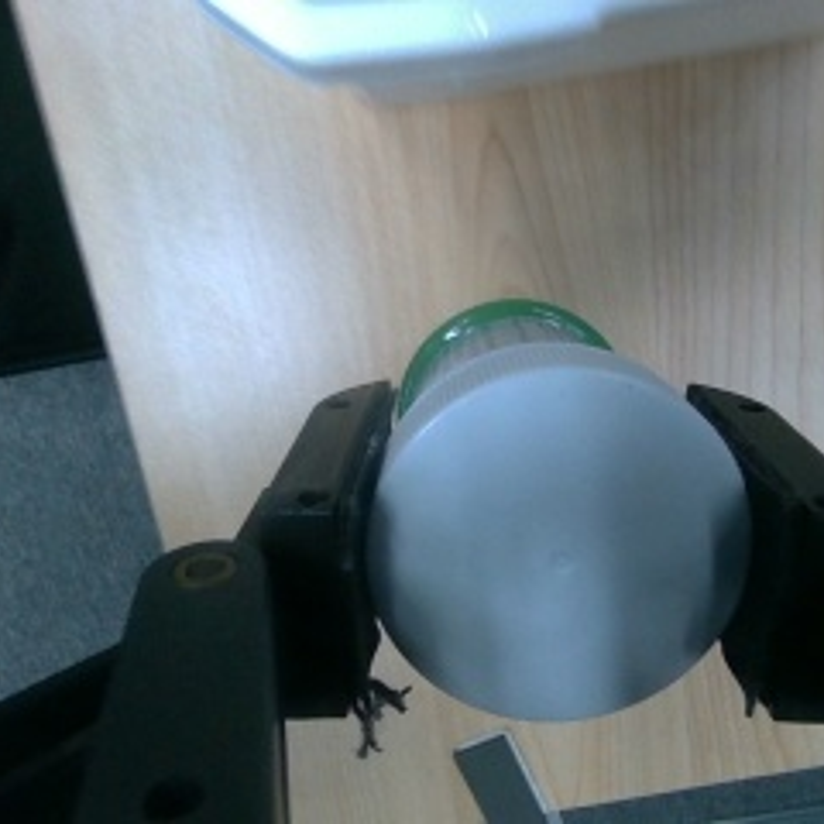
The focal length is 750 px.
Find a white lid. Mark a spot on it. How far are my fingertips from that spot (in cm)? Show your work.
Where the fingertips would meet: at (521, 455), depth ≈ 11.2 cm
White lid: at (561, 523), depth ≈ 7.7 cm
Ahead = object depth - fingertip depth = 7.7 - 11.2 = -3.5 cm
Right of the fingertips ≈ 0.1 cm
Down from the fingertips ≈ 0.5 cm
Total distance = sqrt(ahead^2 + right^2 + down^2) = sqrt((-3.5)^2 + 0.1^2 + 0.5^2) = 3.5 cm
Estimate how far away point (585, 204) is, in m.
0.23
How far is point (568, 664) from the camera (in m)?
0.08
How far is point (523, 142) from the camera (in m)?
0.22
